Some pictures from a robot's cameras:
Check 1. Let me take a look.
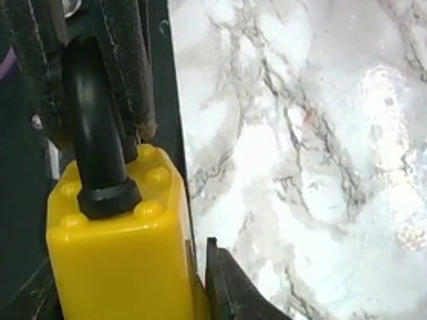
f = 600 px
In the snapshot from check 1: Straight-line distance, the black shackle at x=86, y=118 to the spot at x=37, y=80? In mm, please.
About 10 mm, straight-line.
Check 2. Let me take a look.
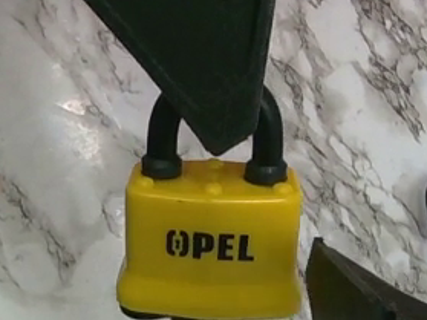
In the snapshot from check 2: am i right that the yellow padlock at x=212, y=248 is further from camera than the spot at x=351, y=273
Yes
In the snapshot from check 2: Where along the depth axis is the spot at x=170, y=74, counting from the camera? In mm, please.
Depth: 134 mm.
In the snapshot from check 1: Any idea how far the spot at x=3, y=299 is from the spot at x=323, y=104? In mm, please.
273 mm or so.
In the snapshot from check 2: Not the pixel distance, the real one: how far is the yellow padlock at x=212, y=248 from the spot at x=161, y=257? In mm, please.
Looks like 13 mm.
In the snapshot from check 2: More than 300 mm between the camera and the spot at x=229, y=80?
No
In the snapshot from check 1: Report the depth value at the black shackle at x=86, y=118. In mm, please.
98 mm from the camera.
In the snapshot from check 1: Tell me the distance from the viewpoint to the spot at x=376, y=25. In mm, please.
435 mm from the camera.
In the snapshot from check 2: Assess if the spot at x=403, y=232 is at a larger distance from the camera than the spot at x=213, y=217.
Yes
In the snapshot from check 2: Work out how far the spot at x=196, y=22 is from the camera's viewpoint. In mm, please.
That's 131 mm.
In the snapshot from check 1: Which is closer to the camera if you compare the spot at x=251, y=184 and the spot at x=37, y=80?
The spot at x=37, y=80, by the look of it.
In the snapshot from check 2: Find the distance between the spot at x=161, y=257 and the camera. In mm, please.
The camera is 148 mm from the spot at x=161, y=257.
